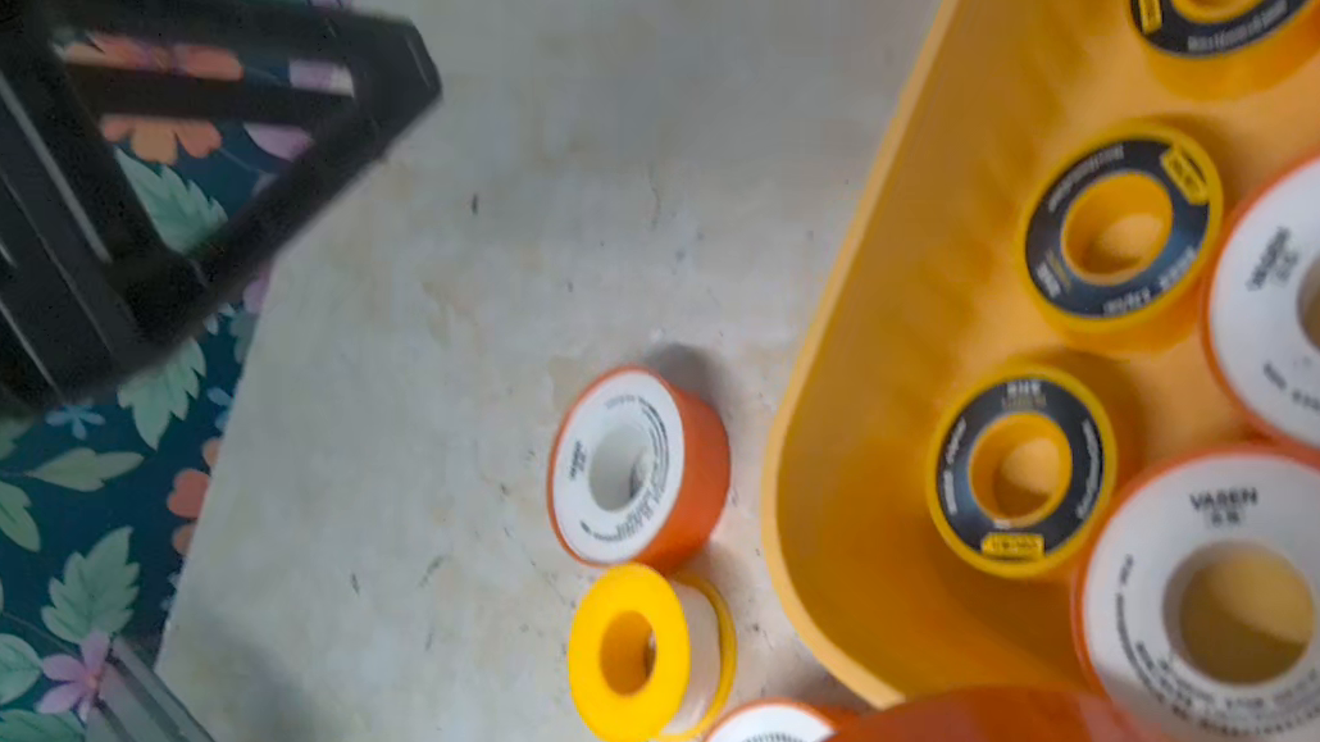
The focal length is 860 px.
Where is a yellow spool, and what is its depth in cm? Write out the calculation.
Pixel: (651, 627)
Edge pixels: (568, 655), (736, 655)
Size in pixels = 736 − 568 = 168 px
True size ≈ 5.9 cm
Distance = focal length × true size ÷ size in pixels = 860 × 5.9 ÷ 168 = 30.2 cm
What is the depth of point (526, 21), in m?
0.42
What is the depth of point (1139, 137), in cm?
22.2
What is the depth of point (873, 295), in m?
0.22
